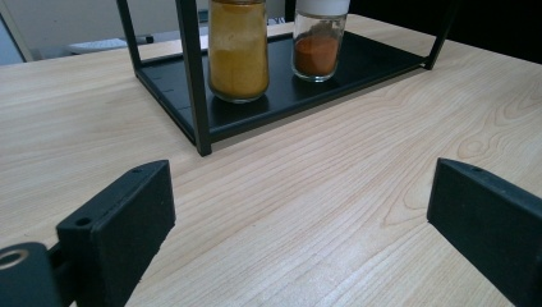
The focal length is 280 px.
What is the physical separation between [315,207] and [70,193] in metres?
0.220

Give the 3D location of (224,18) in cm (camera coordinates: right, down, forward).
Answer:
(-5.0, -14.4, 29.5)

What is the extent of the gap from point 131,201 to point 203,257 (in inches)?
5.96

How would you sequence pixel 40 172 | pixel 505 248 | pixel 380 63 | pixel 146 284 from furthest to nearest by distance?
pixel 380 63 > pixel 40 172 > pixel 146 284 > pixel 505 248

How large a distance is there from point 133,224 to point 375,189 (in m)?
0.239

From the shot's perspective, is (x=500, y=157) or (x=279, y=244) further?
(x=500, y=157)

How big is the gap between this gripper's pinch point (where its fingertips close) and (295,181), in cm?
16.1

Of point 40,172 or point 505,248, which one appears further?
point 40,172

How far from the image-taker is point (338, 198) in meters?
0.256

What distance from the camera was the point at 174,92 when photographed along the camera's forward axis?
378 mm

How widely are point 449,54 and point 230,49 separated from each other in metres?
0.522

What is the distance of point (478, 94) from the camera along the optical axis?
44.0 cm

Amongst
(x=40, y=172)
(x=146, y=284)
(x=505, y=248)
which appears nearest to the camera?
(x=505, y=248)

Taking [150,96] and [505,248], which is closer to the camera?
[505,248]

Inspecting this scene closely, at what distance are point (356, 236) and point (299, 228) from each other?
0.046m

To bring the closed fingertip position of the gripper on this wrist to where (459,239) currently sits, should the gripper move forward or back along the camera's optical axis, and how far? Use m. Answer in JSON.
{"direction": "back", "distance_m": 0.027}

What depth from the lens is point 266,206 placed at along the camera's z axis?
0.247 meters

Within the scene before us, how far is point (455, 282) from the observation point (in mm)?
198

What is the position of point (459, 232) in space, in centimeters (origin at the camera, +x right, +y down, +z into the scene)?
(5.9, 2.4, 8.6)

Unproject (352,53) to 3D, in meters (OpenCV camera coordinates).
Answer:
(0.155, -0.193, 0.531)

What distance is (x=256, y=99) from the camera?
1.200 feet

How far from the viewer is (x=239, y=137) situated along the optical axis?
326 mm

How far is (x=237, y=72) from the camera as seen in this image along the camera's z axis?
33.1cm

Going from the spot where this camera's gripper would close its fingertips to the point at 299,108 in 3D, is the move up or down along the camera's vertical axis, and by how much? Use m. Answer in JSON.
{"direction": "up", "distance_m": 0.068}

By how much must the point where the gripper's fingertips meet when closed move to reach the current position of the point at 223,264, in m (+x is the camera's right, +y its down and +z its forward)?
(-0.045, 0.073, 0.089)

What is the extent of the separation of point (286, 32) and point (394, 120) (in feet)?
1.135

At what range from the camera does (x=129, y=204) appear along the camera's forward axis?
0.070 m
